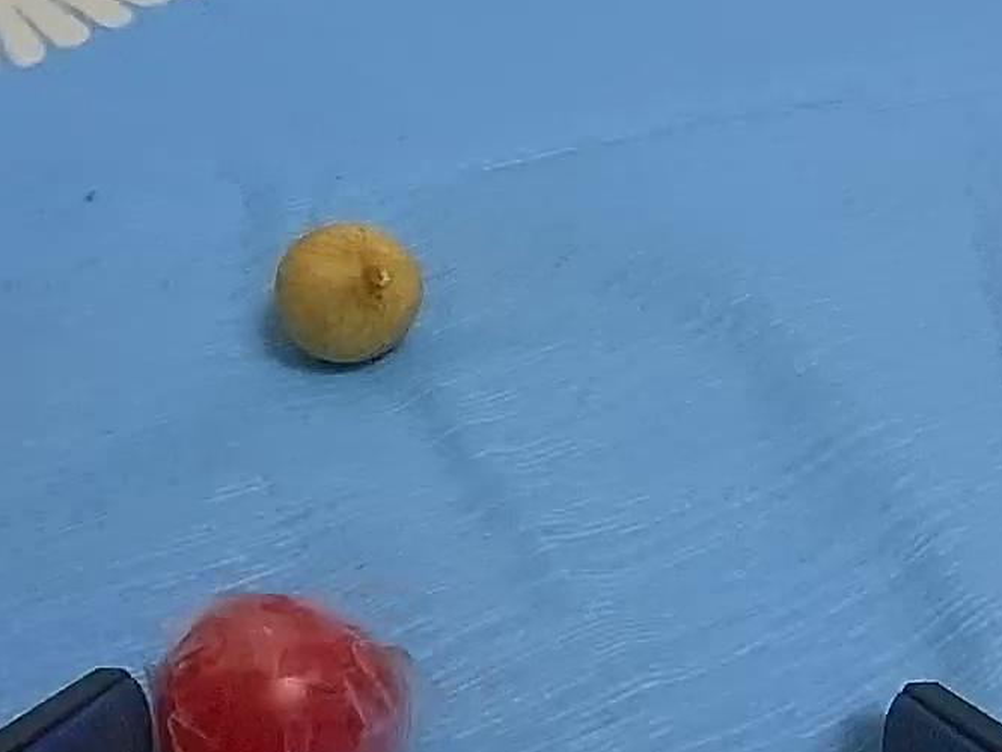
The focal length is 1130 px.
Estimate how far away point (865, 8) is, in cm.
32.6
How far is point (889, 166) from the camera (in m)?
0.255
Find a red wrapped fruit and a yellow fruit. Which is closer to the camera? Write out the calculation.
Red wrapped fruit: at (285, 718), depth ≈ 12.4 cm
Yellow fruit: at (350, 291), depth ≈ 19.5 cm
Depths: 12.4 < 19.5
Answer: red wrapped fruit
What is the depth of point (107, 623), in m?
0.155
